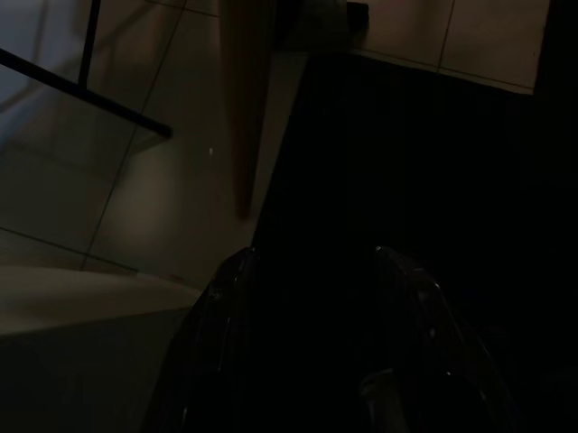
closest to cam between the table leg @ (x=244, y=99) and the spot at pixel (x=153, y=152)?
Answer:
the table leg @ (x=244, y=99)
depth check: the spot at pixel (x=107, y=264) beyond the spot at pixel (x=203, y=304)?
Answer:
yes
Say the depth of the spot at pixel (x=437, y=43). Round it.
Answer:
83 centimeters
